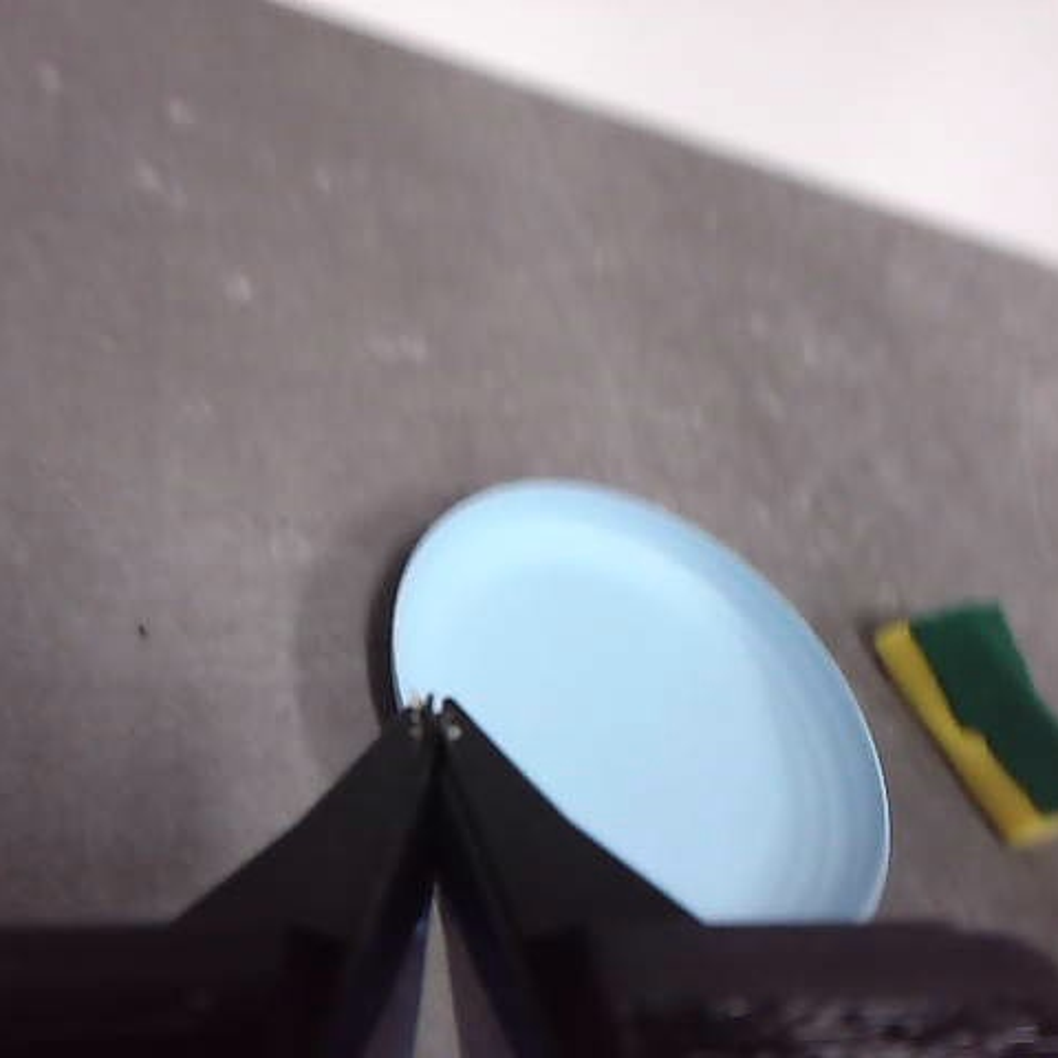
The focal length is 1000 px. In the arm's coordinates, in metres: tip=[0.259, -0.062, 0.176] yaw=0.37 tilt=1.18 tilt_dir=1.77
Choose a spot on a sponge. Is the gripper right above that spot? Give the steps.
Sponge: pixel (1001, 719)
Spot straight below the gripper: below the picture
Offset right in the picture ≈ 0.326 m
Offset up in the picture ≈ 0.178 m
Picture right, in the arm's axes = (cos(yaw), sin(yaw)) = (cos(0.37), sin(0.37)) = (0.932, 0.362)
Picture up, in the arm's axes = (-sin(yaw), cos(yaw)) = (-0.362, 0.932)
Move = offset right * picture right + offset up * picture up = 0.326 * (0.932, 0.362) + 0.178 * (-0.362, 0.932) = (0.239, 0.284) m
New position = tip + move = (0.259, -0.062) + (0.239, 0.284) = (0.498, 0.222) m
Length of the move = sqrt(0.239^2 + 0.284^2) = 0.371 m
Lined up (within 0.02 m)? 0.371 >= 0.02, so no
